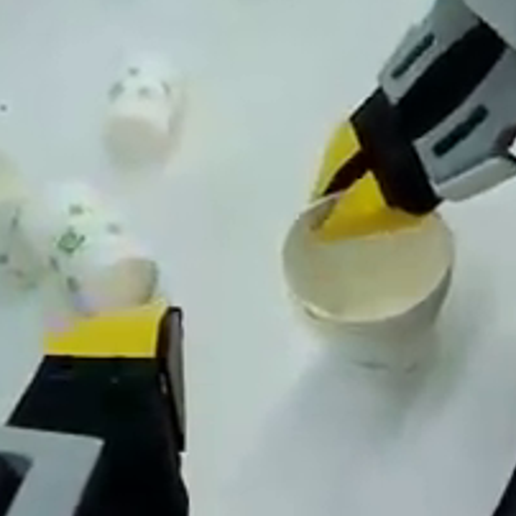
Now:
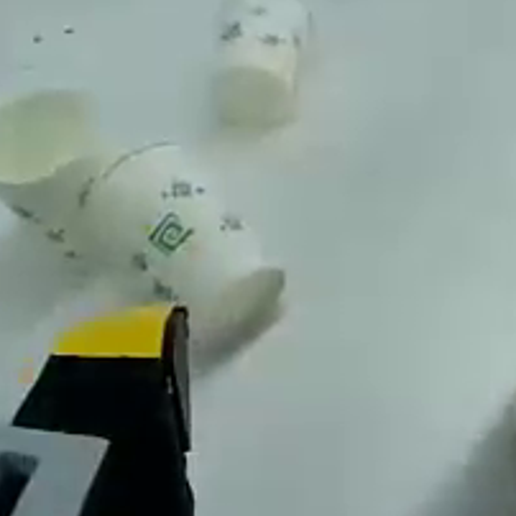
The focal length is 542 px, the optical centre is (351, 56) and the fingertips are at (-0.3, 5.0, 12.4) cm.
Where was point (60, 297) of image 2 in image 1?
[14, 309]
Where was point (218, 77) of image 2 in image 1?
[109, 127]
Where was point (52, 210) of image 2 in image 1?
out of view
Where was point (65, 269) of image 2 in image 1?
[14, 287]
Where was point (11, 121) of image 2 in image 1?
out of view
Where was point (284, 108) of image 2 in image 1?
[164, 144]
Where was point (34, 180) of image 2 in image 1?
out of view
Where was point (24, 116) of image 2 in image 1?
out of view
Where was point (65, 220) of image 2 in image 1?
[6, 245]
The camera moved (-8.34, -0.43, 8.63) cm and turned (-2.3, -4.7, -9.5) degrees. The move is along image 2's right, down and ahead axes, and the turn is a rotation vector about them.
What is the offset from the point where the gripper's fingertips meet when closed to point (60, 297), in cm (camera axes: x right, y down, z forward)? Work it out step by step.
Match in image 1: (14, 309)
Lens distortion: too large to triangulate
Depth by eye ≈ 24.1 cm
Right of the camera ≈ -15.8 cm
Down from the camera ≈ 13.1 cm
Offset = (right, down, depth) - fingertips = (-15.8, 13.1, 24.1) - (-0.3, 5.0, 12.4) = (-15.5, 8.1, 11.7) cm
Between the fingers? no
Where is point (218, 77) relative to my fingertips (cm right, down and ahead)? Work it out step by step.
Match in image 1: (109, 127)
Lens distortion: too large to triangulate
Depth by eye ≈ 33.9 cm
Right of the camera ≈ -8.5 cm
Down from the camera ≈ 1.4 cm
Offset = (right, down, depth) - fingertips = (-8.5, 1.4, 33.9) - (-0.3, 5.0, 12.4) = (-8.2, -3.6, 21.5) cm
Between the fingers? no
